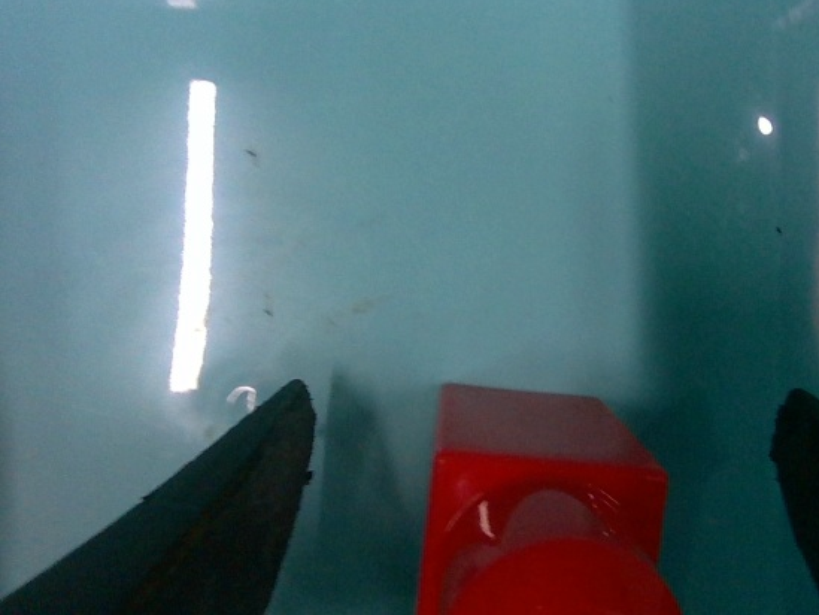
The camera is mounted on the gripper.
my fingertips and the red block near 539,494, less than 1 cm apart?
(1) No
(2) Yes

1

